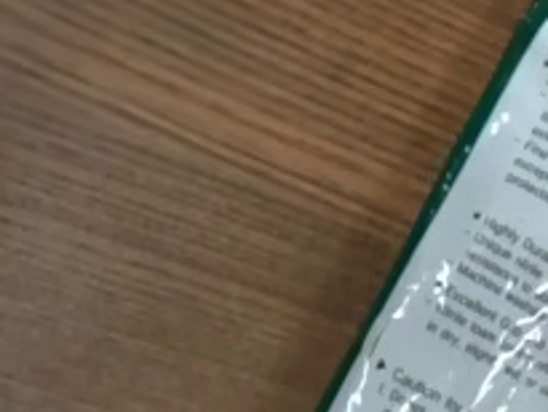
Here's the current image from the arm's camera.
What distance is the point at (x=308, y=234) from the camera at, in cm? 17.8 centimetres.
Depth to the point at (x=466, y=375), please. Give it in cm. The depth is 16.0 centimetres.
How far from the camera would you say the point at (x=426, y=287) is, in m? I'd say 0.162 metres.
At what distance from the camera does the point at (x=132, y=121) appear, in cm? 18.2 centimetres from the camera.
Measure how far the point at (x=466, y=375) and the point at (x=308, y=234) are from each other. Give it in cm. It comes to 4.3 centimetres.
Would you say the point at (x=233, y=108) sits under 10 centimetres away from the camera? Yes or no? no
